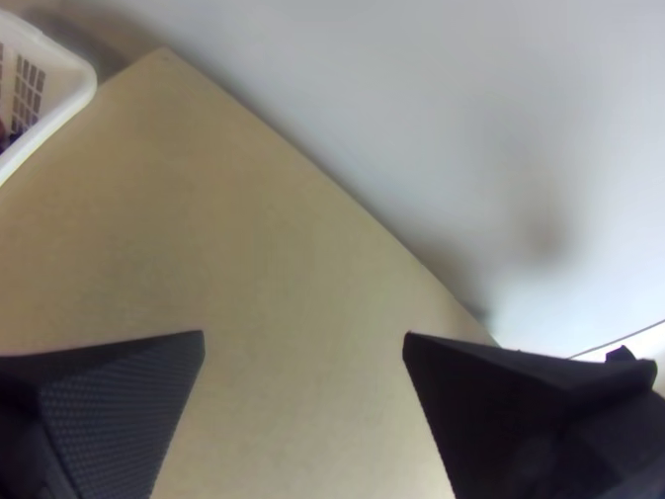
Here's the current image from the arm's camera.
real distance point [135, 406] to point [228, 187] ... 0.375m.
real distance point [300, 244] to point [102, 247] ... 0.256m.
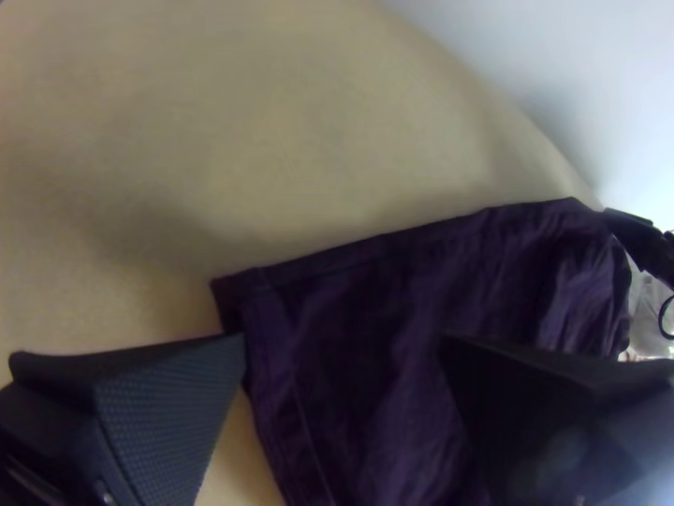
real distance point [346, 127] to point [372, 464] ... 0.191m.
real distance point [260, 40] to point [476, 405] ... 0.224m.
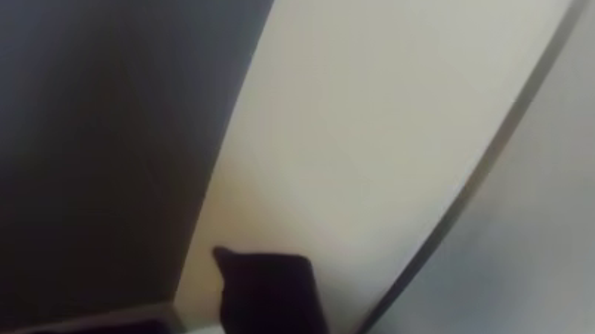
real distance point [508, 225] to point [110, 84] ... 0.767m.
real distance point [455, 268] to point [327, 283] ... 0.292m.
